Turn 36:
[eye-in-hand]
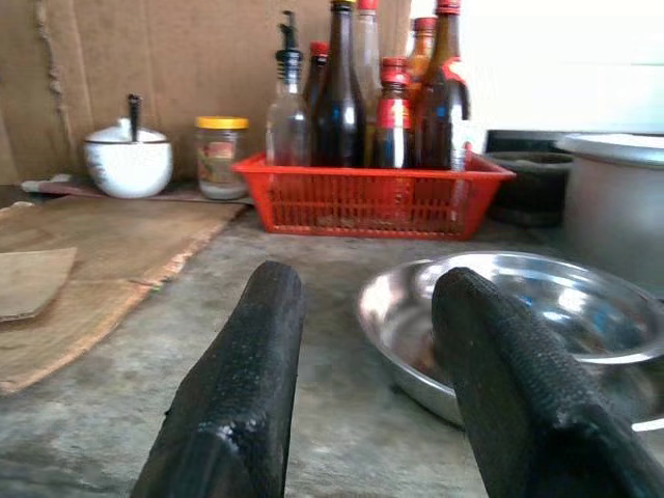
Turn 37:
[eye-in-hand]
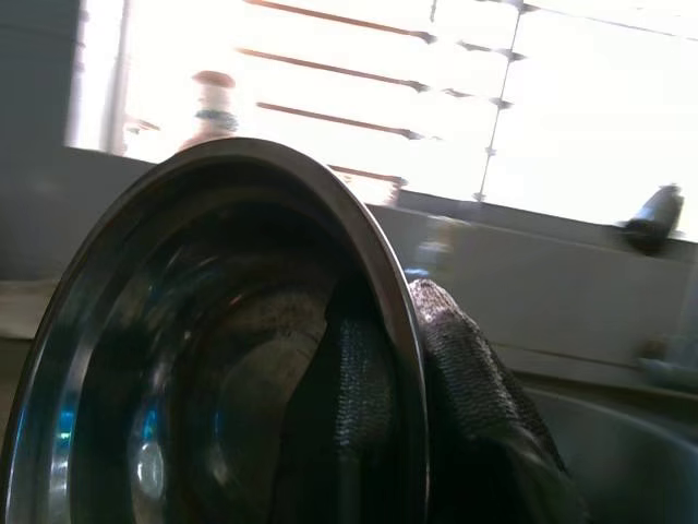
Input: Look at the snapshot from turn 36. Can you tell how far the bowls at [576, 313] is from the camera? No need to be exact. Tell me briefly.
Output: 11 inches or so.
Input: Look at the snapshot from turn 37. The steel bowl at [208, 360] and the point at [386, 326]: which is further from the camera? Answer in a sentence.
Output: The more distant is the steel bowl at [208, 360].
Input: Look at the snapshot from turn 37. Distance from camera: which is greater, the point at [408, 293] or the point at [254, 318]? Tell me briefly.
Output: The point at [254, 318], I'd say.
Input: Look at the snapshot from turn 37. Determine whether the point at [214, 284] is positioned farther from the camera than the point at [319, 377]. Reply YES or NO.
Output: YES
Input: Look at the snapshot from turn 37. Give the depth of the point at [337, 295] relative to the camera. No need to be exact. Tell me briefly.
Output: About 3 inches.
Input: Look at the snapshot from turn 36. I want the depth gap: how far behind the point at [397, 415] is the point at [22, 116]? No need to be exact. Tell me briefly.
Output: Around 20 inches deeper.
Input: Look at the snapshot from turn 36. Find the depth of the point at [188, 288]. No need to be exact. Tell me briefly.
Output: Roughly 14 inches from the viewpoint.
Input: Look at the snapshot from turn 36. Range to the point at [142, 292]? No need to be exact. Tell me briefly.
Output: Estimated at 13 inches.
